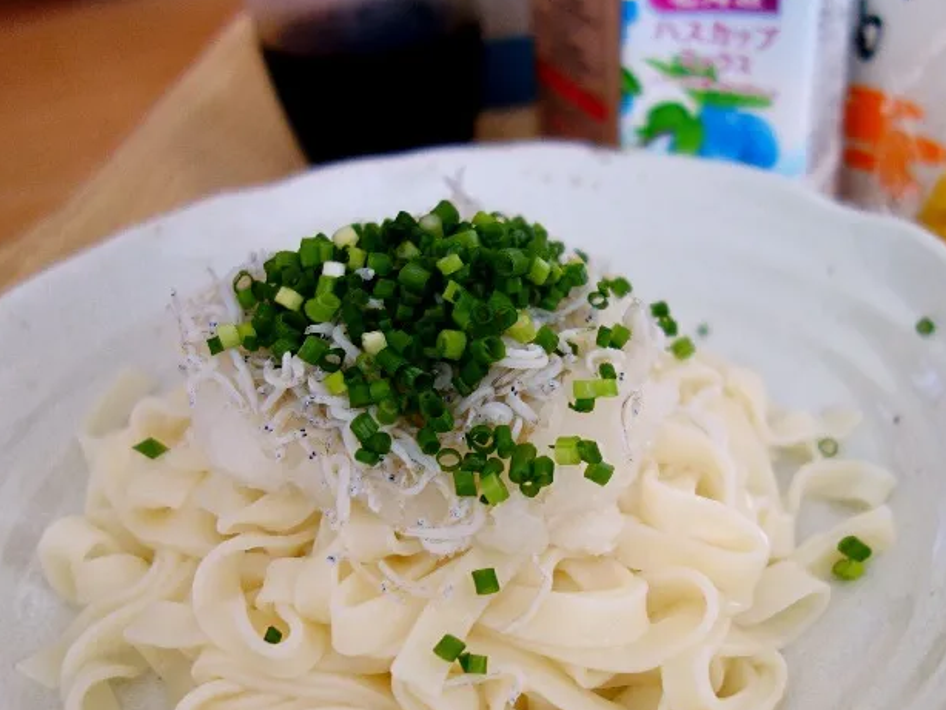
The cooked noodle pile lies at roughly 27.2 cm from the camera.
